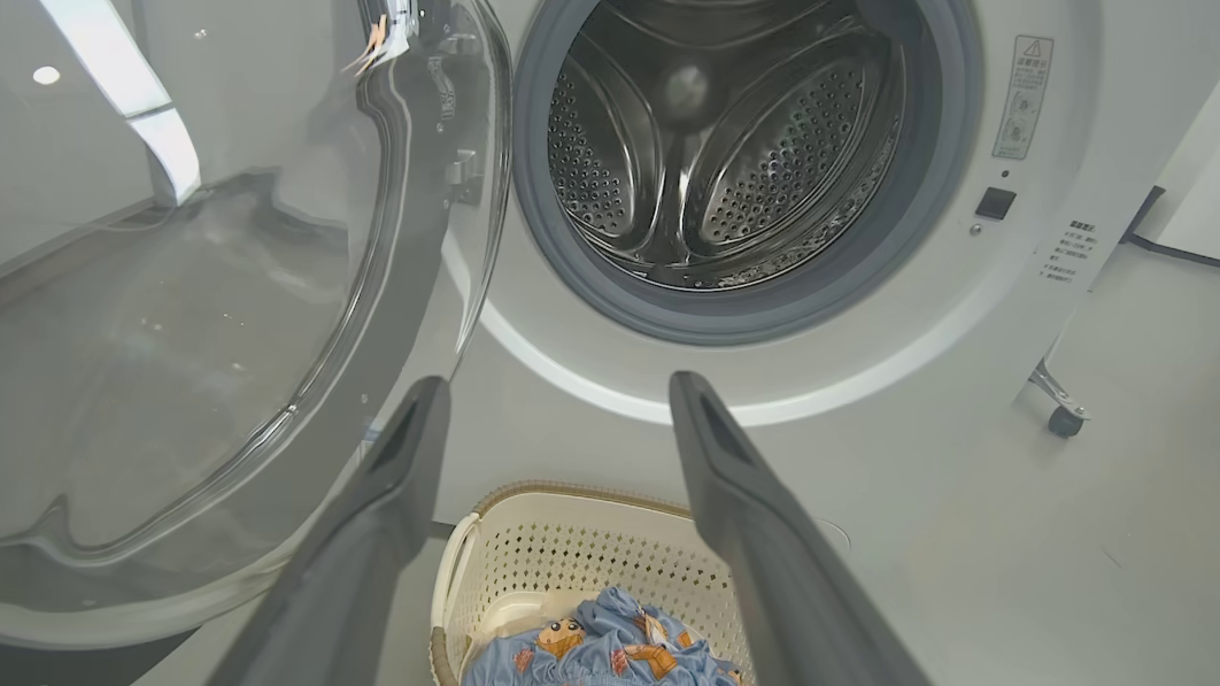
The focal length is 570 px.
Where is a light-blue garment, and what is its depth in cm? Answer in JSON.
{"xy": [618, 654], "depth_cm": 39.1}
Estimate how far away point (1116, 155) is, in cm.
32.3
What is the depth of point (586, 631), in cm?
43.5
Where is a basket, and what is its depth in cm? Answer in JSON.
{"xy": [556, 541], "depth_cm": 48.7}
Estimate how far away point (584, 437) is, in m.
0.450
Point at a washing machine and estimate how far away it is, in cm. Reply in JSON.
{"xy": [838, 257], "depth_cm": 39.3}
